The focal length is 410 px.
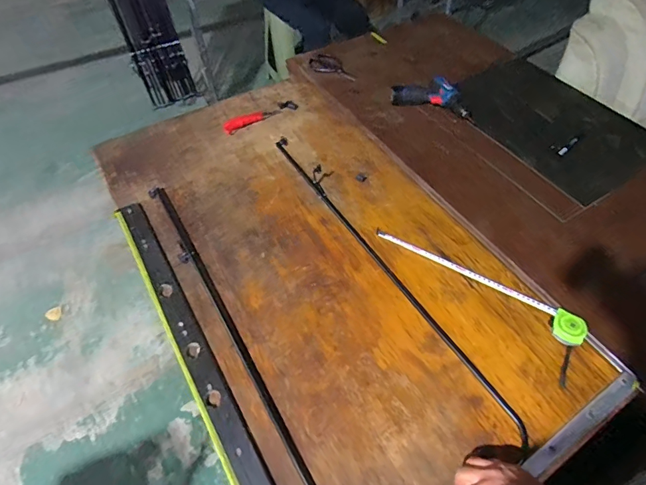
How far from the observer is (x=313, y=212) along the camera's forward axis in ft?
3.15

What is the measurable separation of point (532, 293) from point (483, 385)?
232 mm

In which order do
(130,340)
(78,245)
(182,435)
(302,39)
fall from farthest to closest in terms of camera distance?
(302,39) → (78,245) → (130,340) → (182,435)

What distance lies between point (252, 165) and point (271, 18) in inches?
64.97

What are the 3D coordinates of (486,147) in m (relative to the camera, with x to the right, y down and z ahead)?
(0.443, -0.256, 1.071)

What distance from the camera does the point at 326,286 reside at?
32.79 inches

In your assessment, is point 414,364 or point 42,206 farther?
point 42,206

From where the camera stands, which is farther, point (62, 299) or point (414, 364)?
point (62, 299)

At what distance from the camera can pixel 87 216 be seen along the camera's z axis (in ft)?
7.18

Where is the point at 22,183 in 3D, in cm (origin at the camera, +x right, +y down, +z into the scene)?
(-148.2, -29.2, 215.4)

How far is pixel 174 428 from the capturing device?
1414mm

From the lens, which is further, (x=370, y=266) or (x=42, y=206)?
(x=42, y=206)

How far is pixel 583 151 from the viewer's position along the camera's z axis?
3.641 ft

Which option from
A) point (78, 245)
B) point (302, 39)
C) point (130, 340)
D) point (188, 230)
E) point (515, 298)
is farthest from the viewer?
point (302, 39)

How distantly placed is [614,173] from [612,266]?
0.28m

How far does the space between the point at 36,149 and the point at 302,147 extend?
183.2 cm

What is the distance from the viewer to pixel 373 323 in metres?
0.78

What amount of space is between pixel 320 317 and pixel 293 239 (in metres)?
0.20

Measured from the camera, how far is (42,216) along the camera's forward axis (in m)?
2.12

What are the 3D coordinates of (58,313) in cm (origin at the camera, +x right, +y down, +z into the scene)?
(-103.1, 27.8, 169.1)

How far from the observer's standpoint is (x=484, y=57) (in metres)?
1.35

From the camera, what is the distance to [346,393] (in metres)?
0.70

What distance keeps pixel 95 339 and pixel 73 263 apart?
1.357ft
